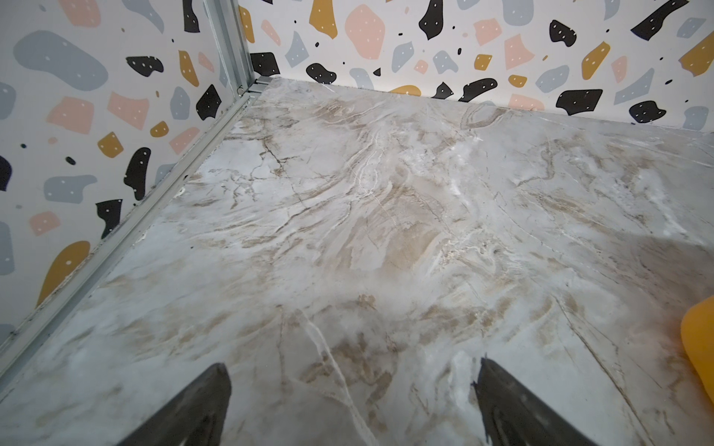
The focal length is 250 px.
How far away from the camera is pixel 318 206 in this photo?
0.227m

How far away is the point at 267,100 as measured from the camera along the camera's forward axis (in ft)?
1.115

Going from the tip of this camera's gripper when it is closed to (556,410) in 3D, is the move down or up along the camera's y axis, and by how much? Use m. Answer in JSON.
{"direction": "down", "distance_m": 0.043}

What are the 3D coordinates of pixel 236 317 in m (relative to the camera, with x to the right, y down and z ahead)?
(-0.077, 0.052, 0.164)

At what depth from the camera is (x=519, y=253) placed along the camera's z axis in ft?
0.670

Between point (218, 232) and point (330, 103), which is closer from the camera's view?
point (218, 232)

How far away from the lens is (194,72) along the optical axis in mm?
337

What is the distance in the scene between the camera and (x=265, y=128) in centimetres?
30.0

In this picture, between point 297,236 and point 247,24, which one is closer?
point 297,236

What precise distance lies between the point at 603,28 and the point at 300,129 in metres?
0.401

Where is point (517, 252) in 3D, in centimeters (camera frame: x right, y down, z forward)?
(13.4, 1.5, 20.5)

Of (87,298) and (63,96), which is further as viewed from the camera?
(63,96)

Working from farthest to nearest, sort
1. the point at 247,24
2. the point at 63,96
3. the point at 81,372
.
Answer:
the point at 247,24 > the point at 63,96 > the point at 81,372

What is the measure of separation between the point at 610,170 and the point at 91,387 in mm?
473

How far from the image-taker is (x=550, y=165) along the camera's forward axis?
277 millimetres

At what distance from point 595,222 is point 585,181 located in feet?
0.189

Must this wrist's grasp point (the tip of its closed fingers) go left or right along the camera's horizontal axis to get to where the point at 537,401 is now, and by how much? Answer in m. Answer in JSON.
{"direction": "right", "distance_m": 0.052}

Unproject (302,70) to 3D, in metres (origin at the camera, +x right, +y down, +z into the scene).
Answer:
(-0.083, -0.247, 0.408)

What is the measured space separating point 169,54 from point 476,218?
38.4 centimetres

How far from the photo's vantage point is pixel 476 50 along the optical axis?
1.160 ft

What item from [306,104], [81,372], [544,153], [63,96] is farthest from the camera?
[306,104]

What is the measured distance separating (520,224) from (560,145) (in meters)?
0.160

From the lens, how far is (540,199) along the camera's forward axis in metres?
0.244

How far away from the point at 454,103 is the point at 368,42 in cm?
15.1

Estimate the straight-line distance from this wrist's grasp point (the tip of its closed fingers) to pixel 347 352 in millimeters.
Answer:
62

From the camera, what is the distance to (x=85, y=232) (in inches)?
9.24

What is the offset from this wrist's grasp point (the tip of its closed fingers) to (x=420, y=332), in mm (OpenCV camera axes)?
(43, 11, 68)
